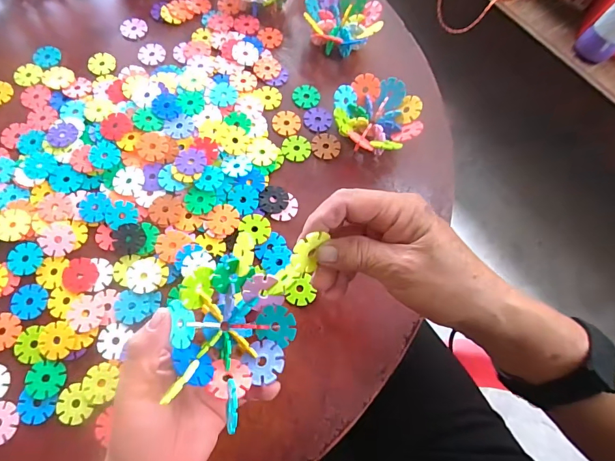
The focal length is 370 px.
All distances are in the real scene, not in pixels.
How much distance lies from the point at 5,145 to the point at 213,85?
0.23 meters

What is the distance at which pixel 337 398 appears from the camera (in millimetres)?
326

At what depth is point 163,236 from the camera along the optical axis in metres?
0.35

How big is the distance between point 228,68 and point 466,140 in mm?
777

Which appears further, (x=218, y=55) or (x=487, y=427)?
(x=218, y=55)

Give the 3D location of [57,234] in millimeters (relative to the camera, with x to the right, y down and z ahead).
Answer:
(-240, 4, 335)

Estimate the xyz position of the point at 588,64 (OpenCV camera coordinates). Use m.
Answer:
(0.539, -0.323, 0.783)

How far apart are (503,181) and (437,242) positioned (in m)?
0.90

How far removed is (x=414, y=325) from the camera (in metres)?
0.36

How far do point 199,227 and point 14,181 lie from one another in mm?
195

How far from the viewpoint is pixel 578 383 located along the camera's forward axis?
23.4 centimetres

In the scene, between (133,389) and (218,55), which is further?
(218,55)

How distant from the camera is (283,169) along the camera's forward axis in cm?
39.8

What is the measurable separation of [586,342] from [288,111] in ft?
1.08

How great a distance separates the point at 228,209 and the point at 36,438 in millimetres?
253

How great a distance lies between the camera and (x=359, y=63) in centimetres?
46.6

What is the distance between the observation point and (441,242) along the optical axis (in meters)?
0.22

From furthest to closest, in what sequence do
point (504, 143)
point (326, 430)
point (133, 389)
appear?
point (504, 143) → point (326, 430) → point (133, 389)

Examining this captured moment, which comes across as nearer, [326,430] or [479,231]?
[326,430]

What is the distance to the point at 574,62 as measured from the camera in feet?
2.57

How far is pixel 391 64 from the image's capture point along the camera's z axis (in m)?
0.46

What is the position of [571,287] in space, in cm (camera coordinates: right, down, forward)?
(60.9, 13.3, 94.0)

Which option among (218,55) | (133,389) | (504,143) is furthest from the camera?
(504,143)
